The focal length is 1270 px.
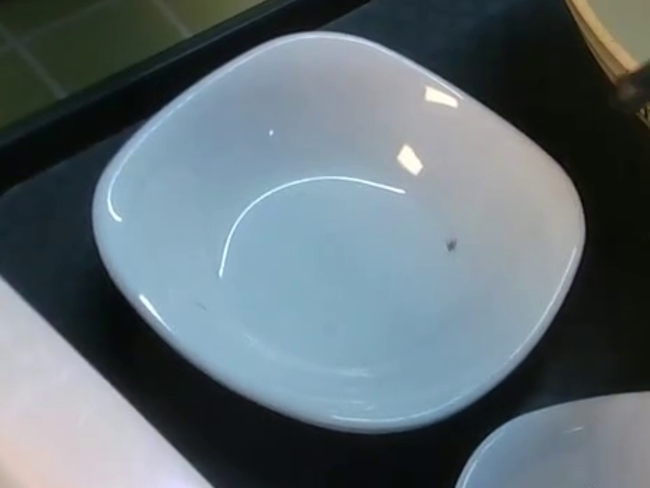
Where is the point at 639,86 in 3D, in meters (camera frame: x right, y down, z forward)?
(0.081, -0.041, 0.324)

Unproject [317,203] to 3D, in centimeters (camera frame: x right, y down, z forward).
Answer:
(-0.2, -1.2, 39.1)

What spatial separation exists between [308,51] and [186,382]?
0.109 m

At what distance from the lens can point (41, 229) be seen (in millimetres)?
384

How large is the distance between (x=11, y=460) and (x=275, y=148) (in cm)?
20.8

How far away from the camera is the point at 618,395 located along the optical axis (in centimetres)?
34.2

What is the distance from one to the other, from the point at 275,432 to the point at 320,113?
0.102m

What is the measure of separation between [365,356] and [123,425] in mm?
167

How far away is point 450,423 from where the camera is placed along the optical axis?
14.12 inches

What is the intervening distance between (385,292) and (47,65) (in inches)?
5.25

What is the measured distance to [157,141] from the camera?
373mm

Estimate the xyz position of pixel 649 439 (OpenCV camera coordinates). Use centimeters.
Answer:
(8.9, 5.4, 34.2)

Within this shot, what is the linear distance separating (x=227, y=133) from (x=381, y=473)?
111 mm

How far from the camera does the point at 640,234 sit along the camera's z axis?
409 millimetres

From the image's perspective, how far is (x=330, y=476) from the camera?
0.348 m

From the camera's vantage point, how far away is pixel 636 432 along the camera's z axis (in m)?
0.341

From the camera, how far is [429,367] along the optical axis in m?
0.355

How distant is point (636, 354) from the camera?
0.381 meters
